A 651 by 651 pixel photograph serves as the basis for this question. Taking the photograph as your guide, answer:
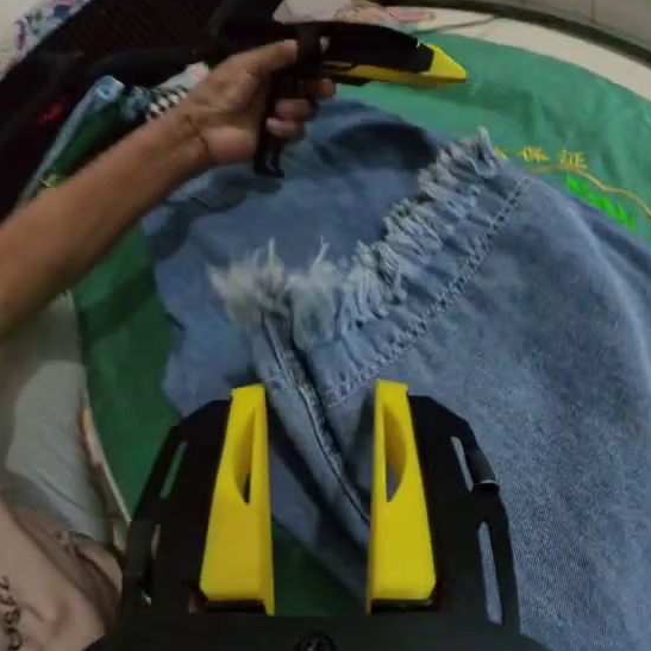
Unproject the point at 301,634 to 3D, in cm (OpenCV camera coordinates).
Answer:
(-0.4, 4.8, 3.7)

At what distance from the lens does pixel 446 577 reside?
0.170 feet

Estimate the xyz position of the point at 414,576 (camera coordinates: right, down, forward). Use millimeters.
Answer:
(19, 49, 53)

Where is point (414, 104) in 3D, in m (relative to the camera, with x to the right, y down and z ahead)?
(0.122, -0.319, 0.420)

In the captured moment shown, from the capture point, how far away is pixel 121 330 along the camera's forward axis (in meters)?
0.373

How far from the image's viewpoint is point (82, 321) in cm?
42.6

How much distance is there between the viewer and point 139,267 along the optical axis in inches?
15.82

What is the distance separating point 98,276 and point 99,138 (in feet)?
1.050

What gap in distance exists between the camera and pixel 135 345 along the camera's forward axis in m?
0.348

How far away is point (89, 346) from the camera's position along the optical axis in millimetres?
394

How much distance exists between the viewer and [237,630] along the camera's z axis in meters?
0.038

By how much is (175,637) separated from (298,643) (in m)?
0.021

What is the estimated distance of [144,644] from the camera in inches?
1.31

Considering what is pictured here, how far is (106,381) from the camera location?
35.1 cm
